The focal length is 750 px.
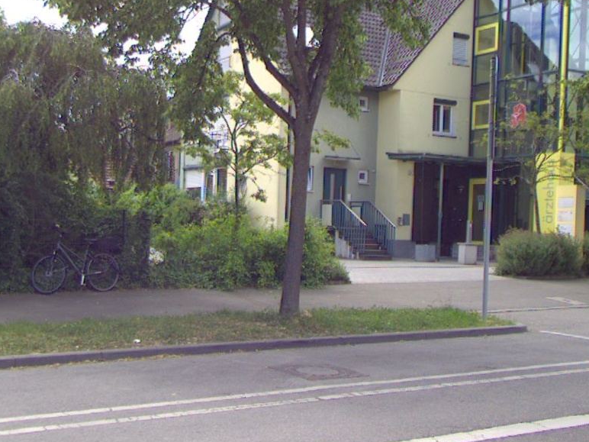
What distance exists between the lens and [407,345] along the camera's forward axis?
32.8 feet

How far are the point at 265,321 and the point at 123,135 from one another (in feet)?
23.2

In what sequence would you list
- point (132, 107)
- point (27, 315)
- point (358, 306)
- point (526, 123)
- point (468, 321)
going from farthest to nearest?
1. point (526, 123)
2. point (132, 107)
3. point (358, 306)
4. point (468, 321)
5. point (27, 315)

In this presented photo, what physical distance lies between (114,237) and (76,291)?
2.86 metres

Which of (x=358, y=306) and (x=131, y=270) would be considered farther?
(x=131, y=270)

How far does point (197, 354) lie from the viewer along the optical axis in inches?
337

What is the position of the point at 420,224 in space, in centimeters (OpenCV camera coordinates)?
(466, 11, 2957)

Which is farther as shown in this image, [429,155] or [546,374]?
[429,155]

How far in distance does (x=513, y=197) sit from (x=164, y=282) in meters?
18.3

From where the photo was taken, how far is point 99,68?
45.1ft

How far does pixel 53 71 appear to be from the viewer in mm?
12488

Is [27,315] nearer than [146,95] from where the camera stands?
Yes

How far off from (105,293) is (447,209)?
65.6ft

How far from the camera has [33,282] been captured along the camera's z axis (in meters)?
12.6

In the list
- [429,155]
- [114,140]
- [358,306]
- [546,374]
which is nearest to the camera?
[546,374]

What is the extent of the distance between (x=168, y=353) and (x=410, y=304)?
5.49m

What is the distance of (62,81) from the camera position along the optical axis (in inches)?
477

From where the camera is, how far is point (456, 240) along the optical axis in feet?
86.9

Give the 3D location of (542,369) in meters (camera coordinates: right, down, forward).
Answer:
(2.66, 1.56, 8.78)

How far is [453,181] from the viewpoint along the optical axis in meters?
30.5

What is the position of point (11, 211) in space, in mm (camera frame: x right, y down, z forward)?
(-4953, -157, 12579)

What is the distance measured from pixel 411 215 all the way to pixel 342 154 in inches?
135

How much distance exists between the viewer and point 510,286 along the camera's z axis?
60.1 ft
